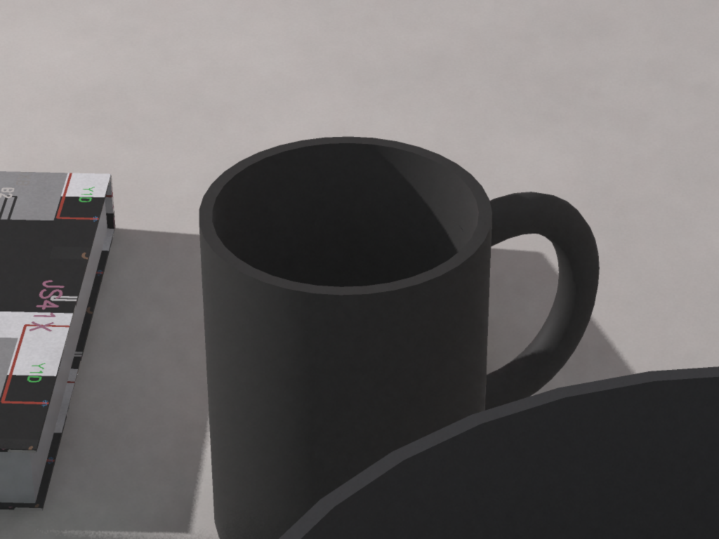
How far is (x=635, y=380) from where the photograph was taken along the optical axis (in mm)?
398

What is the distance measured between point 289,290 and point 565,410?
9.5cm

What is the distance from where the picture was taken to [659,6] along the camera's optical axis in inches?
30.13

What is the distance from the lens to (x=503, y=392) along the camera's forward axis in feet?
1.794

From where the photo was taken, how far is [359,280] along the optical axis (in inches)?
21.42

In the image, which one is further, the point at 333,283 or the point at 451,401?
the point at 333,283

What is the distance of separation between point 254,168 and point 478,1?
27.1cm

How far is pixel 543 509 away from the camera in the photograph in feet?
1.332

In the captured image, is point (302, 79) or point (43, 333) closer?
point (43, 333)

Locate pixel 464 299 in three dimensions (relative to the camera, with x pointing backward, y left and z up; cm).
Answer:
(-48.7, -2.3, -0.7)

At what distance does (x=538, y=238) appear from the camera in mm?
646

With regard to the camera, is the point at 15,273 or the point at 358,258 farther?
the point at 15,273

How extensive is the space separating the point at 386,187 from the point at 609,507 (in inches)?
5.44

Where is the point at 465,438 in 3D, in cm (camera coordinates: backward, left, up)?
(-38.7, -1.8, -2.9)

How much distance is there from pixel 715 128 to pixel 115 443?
9.18 inches

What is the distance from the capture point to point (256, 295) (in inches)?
18.83

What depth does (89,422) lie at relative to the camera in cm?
57.5
